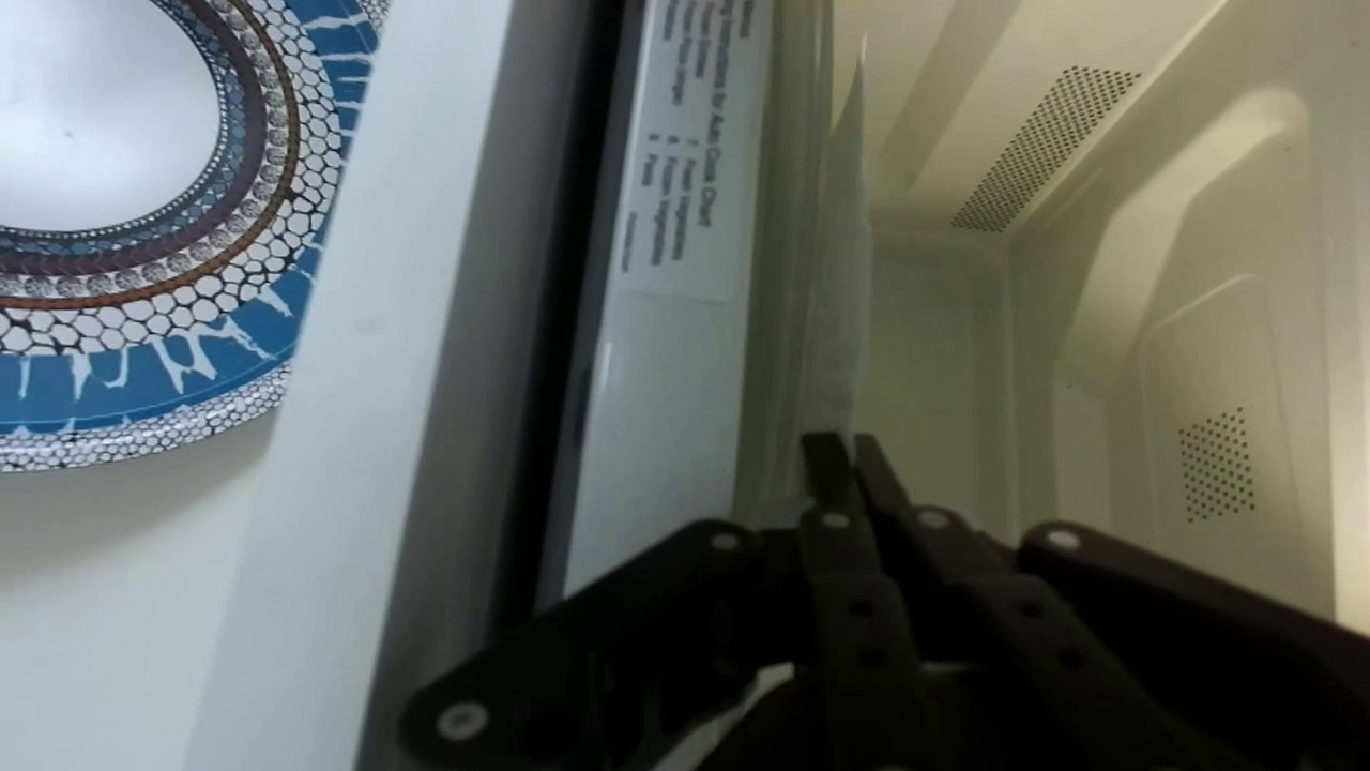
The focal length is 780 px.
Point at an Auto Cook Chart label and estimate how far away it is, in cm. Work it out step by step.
Location: (697, 140)
Edges: (629, 141), (759, 152)
Size in pixels = sqrt((759 - 629)^2 + (152 - 141)^2) = 130 px
Real size ≈ 2.9 cm
Depth = focal length * real size / size in pixels = 780 * 2.9 / 130 = 17.4 cm
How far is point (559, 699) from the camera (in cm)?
8.8
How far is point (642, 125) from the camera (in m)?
0.174
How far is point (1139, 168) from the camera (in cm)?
37.5
